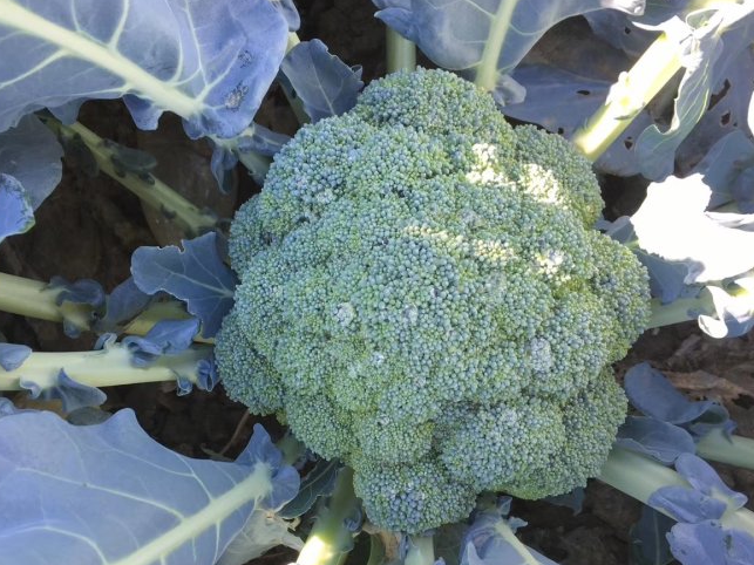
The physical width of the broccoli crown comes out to 6.4 in.
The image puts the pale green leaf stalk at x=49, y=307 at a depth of 21.0 in.
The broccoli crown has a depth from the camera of 18.6 in.
